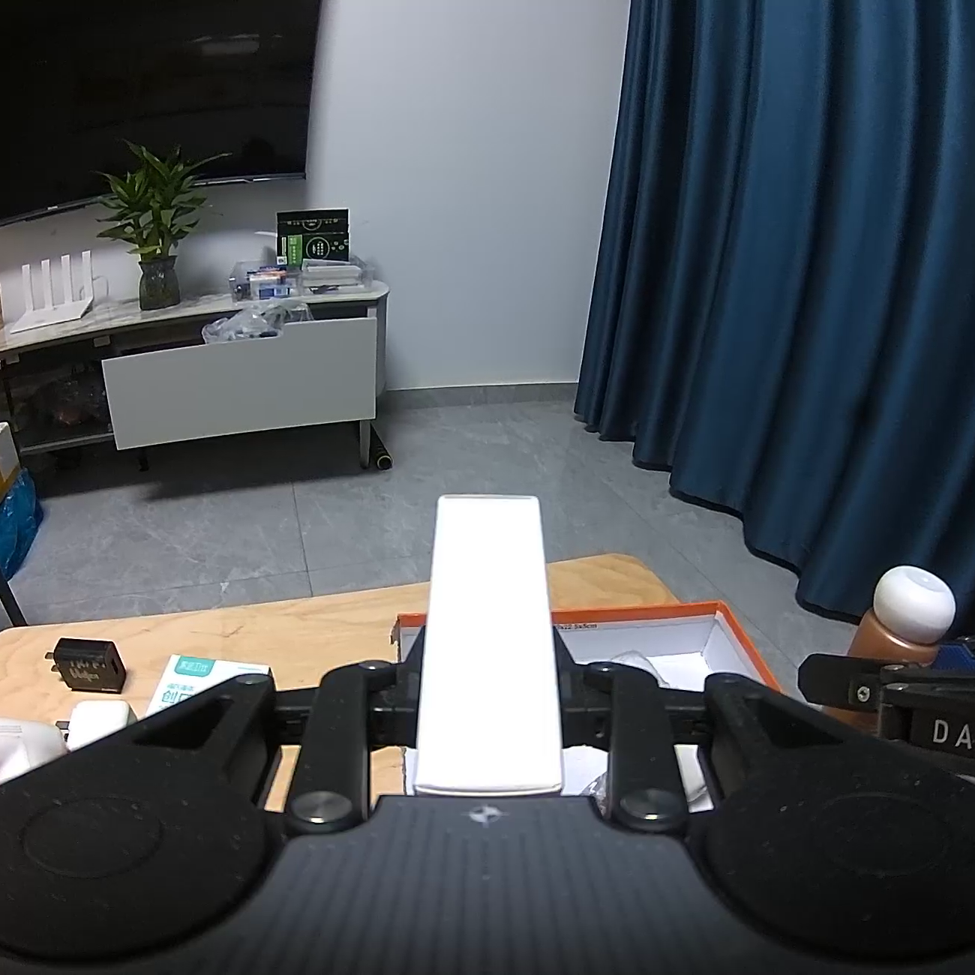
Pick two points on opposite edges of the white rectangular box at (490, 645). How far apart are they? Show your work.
Actual span ≈ 2.4 cm
Edge pixels: (424, 645), (553, 645)
Span in the image = 553 - 424 = 129 px
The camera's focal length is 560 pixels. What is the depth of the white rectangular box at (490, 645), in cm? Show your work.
Depth = focal length * actual span / span in the image = 560 * 2.4 / 129 = 10.4 cm
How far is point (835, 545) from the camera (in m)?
0.992
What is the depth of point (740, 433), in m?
1.284
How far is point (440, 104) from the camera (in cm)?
126.0
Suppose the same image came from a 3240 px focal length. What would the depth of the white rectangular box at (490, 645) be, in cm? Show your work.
Depth = focal length * actual span / span in the image = 3240 * 2.4 / 129 = 60.3 cm
